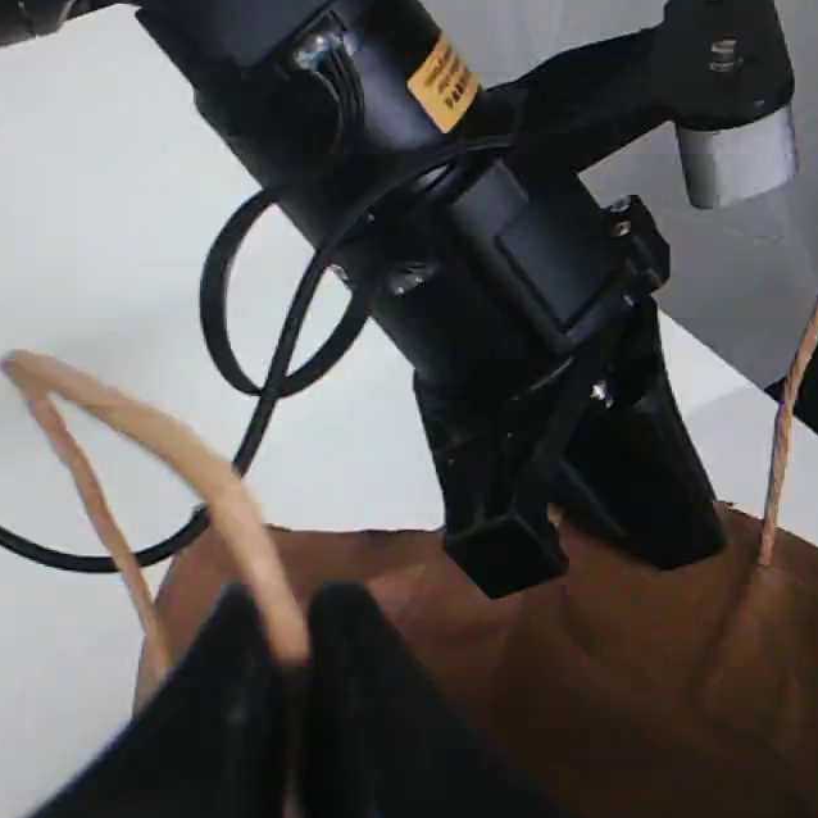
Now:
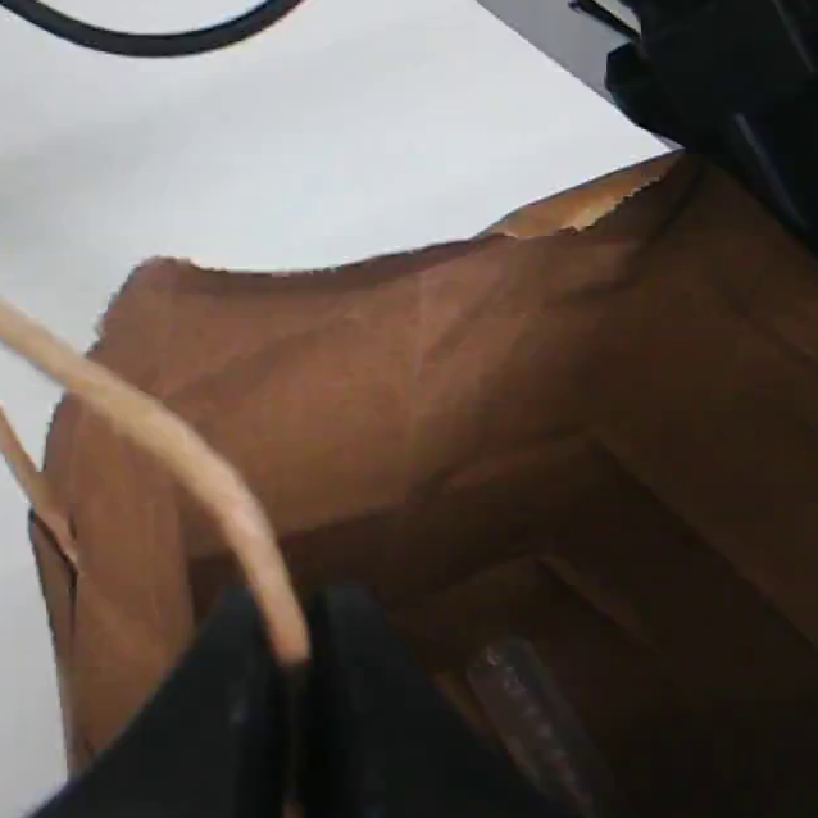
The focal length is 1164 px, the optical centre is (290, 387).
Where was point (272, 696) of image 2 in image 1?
on the gripper
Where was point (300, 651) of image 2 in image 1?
on the gripper
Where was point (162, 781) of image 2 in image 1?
on the gripper
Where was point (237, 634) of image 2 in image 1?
on the gripper
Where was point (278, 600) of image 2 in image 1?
on the gripper
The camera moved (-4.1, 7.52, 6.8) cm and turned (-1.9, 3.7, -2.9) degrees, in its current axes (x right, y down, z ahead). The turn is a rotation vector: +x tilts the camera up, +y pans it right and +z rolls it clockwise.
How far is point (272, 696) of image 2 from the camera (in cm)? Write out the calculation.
In image 1: it moves with the camera, so can't triangulate
Depth ≈ 9.7 cm
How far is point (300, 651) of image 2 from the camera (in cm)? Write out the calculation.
In image 1: it moves with the camera, so can't triangulate
Depth ≈ 10.5 cm
